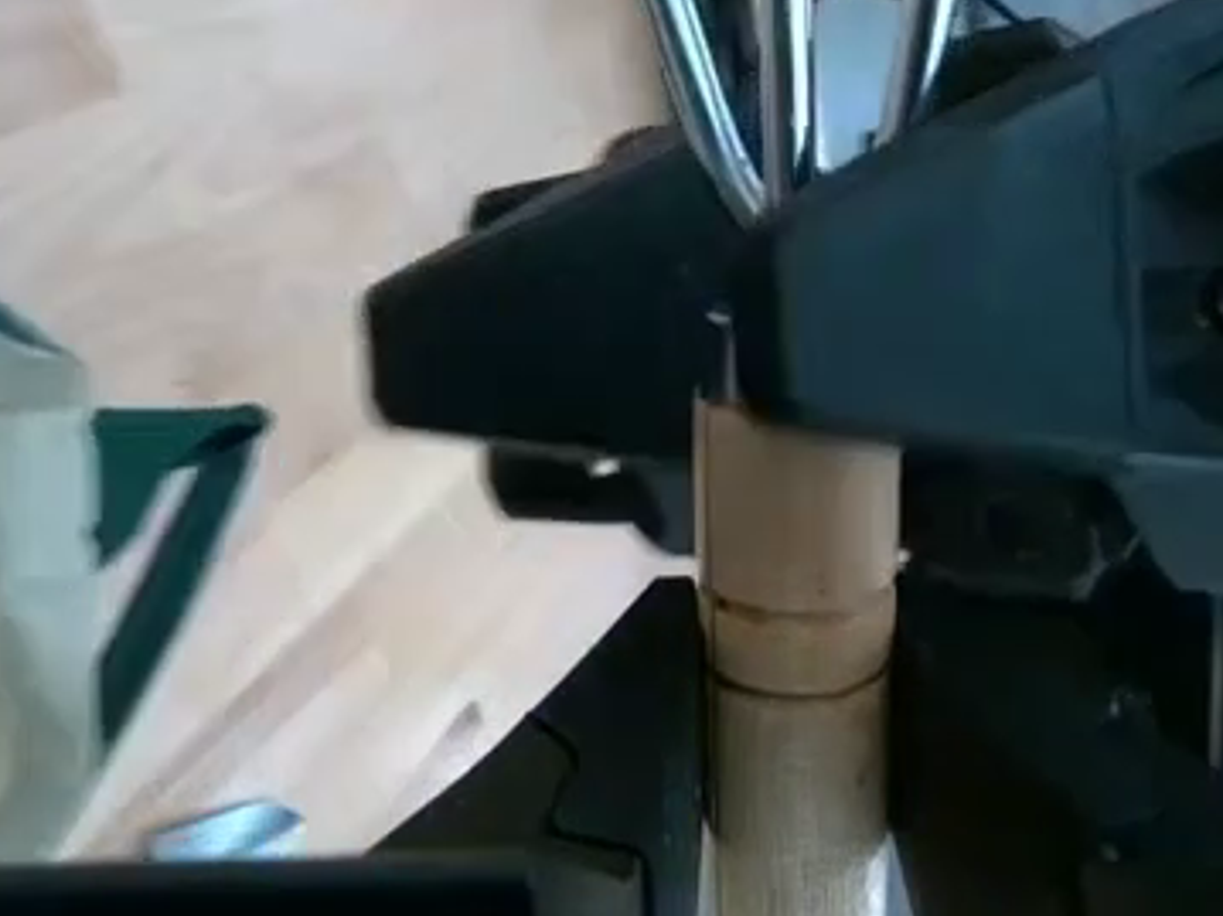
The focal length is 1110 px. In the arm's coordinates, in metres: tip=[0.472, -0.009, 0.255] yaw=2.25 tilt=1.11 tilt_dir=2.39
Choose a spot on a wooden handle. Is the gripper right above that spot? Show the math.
Wooden handle: pixel (792, 485)
Where the gripper would land: (66, 485)
Error right in the picture: about -0.021 m (as if seen from straight overhead; perspective puts the point's pixel right of the landing spot)
Error up in the picture: about 0.020 m
Picture right, in the arm's axes = (cos(yaw), sin(yaw)) = (cos(2.25), sin(2.25)) = (-0.628, 0.778)
Picture up, in the arm's axes = (-sin(yaw), cos(yaw)) = (-0.778, -0.628)
Move = error right * picture right + error up * picture up = -0.021 * (-0.628, 0.778) + 0.020 * (-0.778, -0.628) = (-0.002, -0.029) m
Goal = tip + move = (0.472, -0.009) + (-0.002, -0.029) = (0.470, -0.038) m
Length of the move = sqrt((-0.002)^2 + (-0.029)^2) = 0.029 m
Lined up (within 0.02 m)? 0.029 >= 0.02, so no
